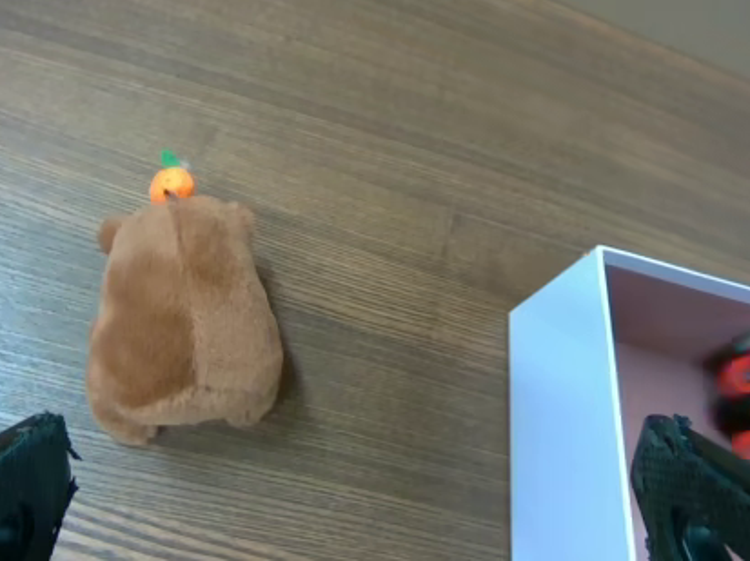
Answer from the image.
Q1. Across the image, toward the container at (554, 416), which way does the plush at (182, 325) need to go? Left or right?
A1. Right.

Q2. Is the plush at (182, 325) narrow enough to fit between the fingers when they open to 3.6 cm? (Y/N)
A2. N.

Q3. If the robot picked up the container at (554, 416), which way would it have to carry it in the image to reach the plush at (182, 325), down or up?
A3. Up.

